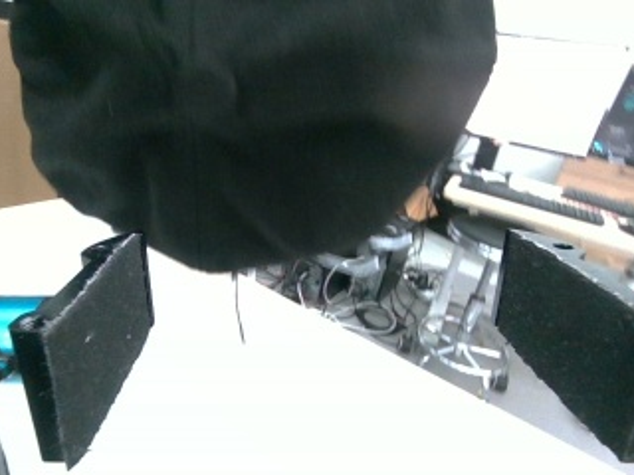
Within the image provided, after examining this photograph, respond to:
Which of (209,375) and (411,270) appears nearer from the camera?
(209,375)

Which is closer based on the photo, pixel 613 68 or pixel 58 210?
pixel 58 210

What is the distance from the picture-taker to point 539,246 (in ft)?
0.29

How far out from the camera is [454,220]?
57.18 inches

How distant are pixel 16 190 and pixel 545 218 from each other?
6.953 feet

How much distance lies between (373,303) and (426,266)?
639mm

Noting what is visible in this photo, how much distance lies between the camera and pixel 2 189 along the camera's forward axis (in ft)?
5.84

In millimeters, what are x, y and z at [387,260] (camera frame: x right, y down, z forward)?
(299, 99, 1907)

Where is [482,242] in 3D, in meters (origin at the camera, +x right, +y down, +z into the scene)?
(0.489, 0.015, 1.334)

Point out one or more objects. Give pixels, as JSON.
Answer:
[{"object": "hat", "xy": [254, 119]}]

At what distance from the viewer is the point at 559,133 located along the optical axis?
1.61 m

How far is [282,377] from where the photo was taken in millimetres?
456

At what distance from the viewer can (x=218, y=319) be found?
0.53 metres

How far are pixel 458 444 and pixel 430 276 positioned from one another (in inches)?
77.03

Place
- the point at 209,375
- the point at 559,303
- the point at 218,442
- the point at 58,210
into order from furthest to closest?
the point at 58,210, the point at 209,375, the point at 218,442, the point at 559,303

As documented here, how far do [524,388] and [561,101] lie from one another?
1.05 metres

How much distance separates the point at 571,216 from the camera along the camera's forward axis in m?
1.42

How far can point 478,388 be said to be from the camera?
62.68 inches
